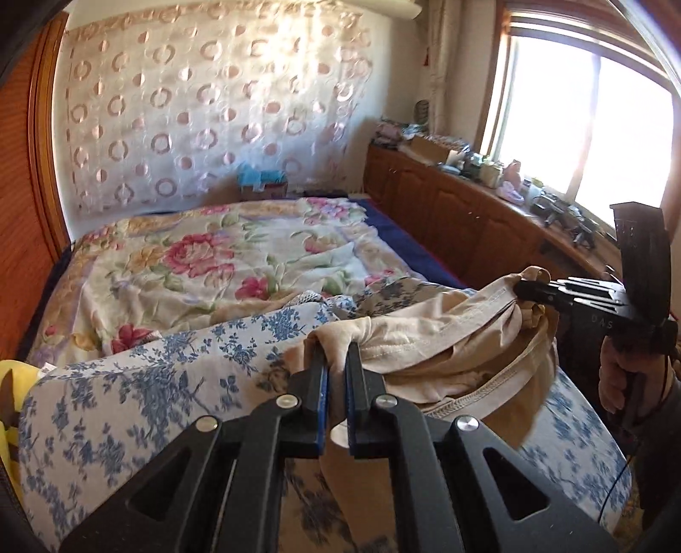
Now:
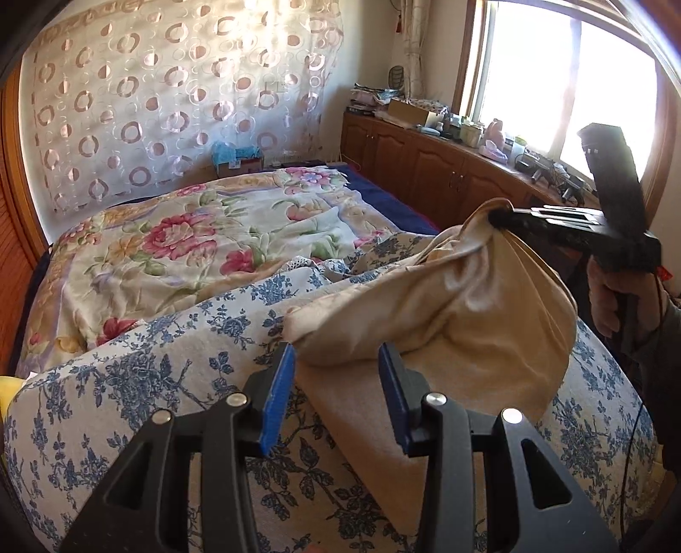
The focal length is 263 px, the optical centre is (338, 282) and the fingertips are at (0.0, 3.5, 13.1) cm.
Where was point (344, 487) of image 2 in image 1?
[311, 490]
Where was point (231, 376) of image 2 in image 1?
[236, 395]
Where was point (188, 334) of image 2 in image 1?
[203, 357]
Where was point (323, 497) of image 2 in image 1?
[294, 496]
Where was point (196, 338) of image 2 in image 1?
[210, 361]
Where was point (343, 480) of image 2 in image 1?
[312, 485]
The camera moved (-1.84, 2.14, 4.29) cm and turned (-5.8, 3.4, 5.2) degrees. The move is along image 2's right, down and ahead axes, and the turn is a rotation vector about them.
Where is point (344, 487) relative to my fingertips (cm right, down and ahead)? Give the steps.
Same point in image 1: (311, 490)
Lens distortion: too large to triangulate
Depth by eye ≈ 11.9 cm
Right of the camera ≈ 0.3 cm
Down from the camera ≈ 12.0 cm
From the fingertips = (right, down, depth) − fingertips = (0.3, 12.0, 11.9) − (0.0, 3.5, 13.1) = (0.3, 8.5, -1.2) cm
Would closing now pinch that exact spot? no
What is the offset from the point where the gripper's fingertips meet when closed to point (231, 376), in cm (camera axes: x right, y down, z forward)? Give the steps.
Same point in image 1: (236, 395)
Lens distortion: too large to triangulate
Depth by eye ≈ 16.4 cm
Right of the camera ≈ -7.4 cm
Down from the camera ≈ 6.5 cm
From the fingertips = (right, down, depth) − fingertips = (-7.4, 6.5, 16.4) − (0.0, 3.5, 13.1) = (-7.4, 3.0, 3.3) cm
Would closing now pinch that exact spot? no
